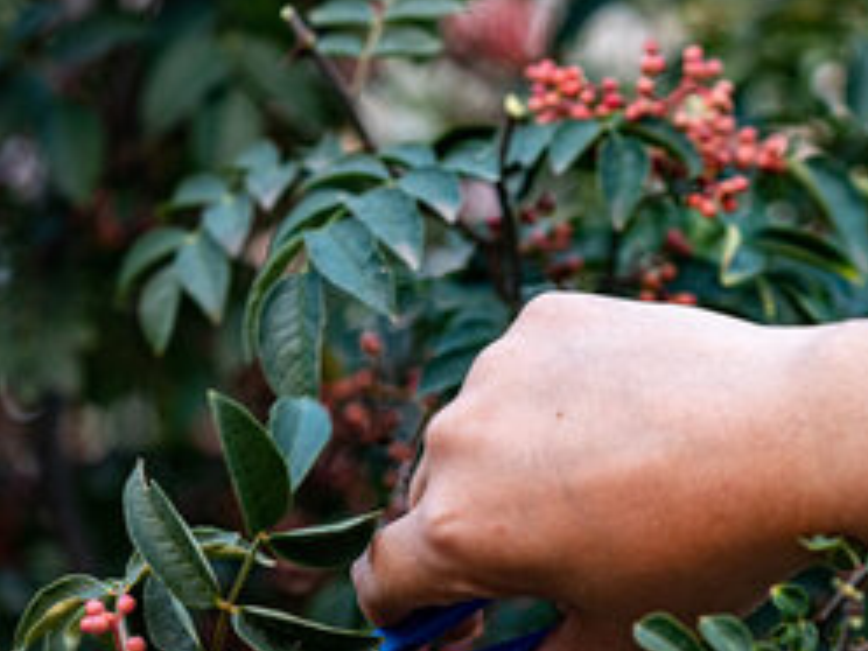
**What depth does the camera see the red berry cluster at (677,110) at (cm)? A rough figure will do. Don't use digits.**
Ninety-three centimetres.

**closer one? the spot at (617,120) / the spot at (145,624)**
The spot at (145,624).

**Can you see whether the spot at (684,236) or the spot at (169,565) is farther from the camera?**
The spot at (684,236).

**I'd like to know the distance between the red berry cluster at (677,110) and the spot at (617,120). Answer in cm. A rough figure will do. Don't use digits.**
Seven centimetres.

